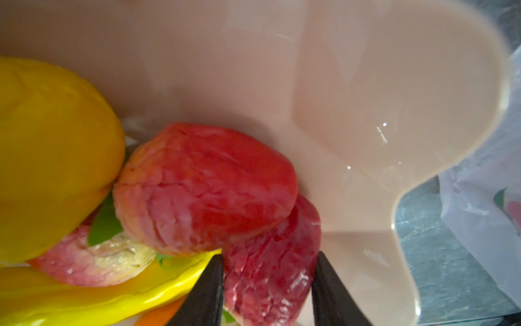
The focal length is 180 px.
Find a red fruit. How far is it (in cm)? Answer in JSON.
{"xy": [270, 264], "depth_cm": 7.5}
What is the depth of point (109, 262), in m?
0.087
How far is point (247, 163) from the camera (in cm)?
7.0
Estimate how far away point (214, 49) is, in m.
0.072
